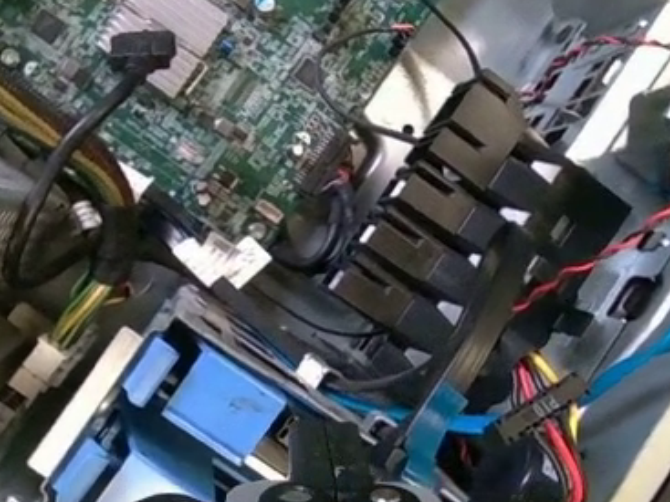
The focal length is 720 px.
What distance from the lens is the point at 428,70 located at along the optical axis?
14.02 inches

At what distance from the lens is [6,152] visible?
315 mm

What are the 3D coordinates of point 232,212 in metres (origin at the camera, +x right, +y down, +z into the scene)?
(-0.047, -0.018, 0.326)

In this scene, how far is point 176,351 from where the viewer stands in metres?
0.186

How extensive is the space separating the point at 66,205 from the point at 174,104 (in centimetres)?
6.6

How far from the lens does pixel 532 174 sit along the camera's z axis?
268 mm

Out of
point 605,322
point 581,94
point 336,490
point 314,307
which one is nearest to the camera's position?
point 336,490

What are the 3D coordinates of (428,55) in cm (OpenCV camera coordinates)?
(4.5, -9.6, 35.5)

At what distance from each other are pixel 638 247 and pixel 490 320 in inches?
4.87

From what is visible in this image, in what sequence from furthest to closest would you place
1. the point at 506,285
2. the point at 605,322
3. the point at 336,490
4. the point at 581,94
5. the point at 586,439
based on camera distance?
the point at 581,94 > the point at 605,322 > the point at 586,439 > the point at 506,285 > the point at 336,490

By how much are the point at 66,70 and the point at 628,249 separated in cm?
24.2

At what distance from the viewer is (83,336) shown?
0.273m

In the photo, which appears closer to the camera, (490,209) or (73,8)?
(490,209)

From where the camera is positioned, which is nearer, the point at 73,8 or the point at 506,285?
the point at 506,285

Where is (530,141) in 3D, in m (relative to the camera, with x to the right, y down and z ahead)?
(0.072, -0.040, 0.272)

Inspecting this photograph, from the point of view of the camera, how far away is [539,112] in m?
0.327

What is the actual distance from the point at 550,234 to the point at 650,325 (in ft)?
0.149

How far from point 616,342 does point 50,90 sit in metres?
0.251

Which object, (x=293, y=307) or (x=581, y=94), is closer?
(x=581, y=94)

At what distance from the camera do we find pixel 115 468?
185mm

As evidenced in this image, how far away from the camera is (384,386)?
0.814 feet

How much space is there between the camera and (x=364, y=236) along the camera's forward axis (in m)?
0.273

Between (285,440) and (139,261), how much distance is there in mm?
110
